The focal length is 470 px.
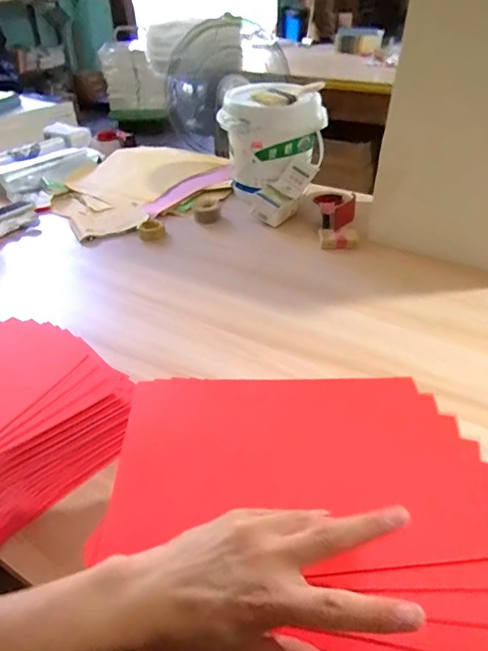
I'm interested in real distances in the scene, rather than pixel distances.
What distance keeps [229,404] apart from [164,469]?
0.090 metres

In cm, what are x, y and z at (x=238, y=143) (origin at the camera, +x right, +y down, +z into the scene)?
(-1.3, -46.8, 121.2)

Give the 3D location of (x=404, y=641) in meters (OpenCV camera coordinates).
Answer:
(0.100, 0.197, 0.294)

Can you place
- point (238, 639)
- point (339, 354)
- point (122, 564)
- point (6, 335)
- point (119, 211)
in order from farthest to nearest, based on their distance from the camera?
point (119, 211) → point (339, 354) → point (6, 335) → point (122, 564) → point (238, 639)

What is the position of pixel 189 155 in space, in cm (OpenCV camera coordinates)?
(-18.1, -56.7, 157.1)

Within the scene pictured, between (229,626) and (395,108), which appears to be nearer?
(229,626)

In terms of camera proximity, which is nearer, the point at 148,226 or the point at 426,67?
the point at 426,67

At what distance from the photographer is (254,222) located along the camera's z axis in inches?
47.50

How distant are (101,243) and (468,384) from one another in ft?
2.814

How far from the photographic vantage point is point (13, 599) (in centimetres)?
30.9

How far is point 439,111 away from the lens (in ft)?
3.093

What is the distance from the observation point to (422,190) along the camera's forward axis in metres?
1.018

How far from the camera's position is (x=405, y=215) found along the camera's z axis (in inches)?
41.21

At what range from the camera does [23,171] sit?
1421mm

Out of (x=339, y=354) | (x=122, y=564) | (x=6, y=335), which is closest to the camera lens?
(x=122, y=564)

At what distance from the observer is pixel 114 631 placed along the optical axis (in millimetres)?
292

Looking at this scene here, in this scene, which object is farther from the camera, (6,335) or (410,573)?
(6,335)

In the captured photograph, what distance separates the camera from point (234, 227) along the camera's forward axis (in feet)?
3.956

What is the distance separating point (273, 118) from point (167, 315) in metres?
0.565

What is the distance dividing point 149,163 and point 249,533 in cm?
138.8

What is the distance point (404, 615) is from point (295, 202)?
1.045m

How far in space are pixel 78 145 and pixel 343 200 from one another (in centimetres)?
96.2

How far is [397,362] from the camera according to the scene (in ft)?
2.729
